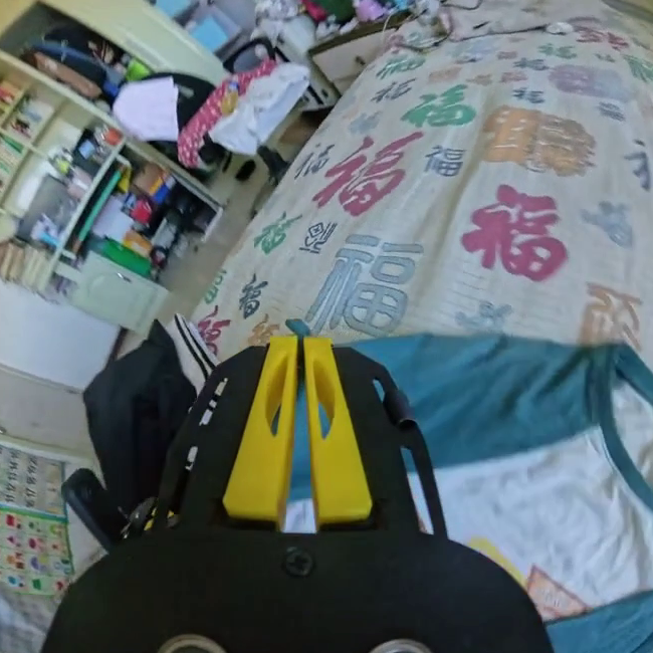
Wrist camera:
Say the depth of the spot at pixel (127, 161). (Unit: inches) Roughly 56.6in
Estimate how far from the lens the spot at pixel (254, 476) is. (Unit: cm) Roughly 6.2cm
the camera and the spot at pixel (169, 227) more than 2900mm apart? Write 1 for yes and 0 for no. 0
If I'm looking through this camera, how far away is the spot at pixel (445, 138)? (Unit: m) Roughly 0.406m
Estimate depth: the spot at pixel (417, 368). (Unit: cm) Roughly 29.2cm
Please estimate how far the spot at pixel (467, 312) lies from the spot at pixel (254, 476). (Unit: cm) Roughly 29.3cm
